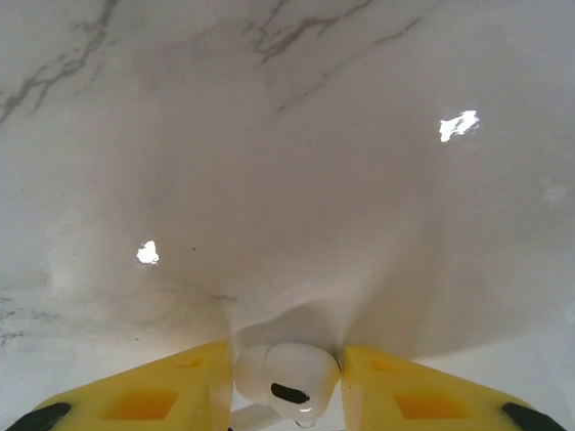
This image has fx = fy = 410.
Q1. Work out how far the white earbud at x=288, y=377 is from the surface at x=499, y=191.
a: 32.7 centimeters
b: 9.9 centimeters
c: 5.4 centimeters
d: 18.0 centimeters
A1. c: 5.4 centimeters

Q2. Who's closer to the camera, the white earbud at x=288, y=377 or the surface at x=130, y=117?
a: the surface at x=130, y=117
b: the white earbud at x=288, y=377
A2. a: the surface at x=130, y=117

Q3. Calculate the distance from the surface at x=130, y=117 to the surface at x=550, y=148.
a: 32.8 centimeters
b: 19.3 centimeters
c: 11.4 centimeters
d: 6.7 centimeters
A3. d: 6.7 centimeters

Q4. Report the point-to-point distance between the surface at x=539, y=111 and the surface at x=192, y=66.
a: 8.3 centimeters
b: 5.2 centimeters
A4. b: 5.2 centimeters

